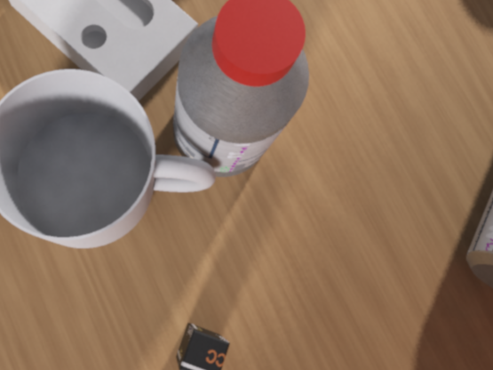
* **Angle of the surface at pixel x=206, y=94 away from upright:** 26 deg
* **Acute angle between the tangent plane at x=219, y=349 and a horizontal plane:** 0 deg
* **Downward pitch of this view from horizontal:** 78 deg
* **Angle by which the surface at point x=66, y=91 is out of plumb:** 1 deg
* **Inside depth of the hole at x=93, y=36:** 0.8 centimetres
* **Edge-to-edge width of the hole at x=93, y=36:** 1.3 centimetres
